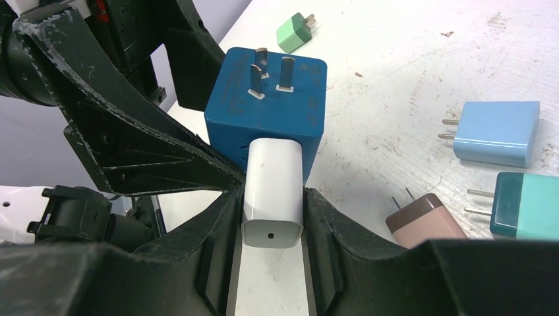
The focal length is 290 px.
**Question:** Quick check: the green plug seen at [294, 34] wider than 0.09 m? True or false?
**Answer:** False.

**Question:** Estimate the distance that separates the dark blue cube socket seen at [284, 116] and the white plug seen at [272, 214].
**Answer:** 0.050 m.

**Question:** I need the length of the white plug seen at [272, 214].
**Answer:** 0.052 m.

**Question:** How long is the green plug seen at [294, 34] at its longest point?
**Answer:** 0.063 m.

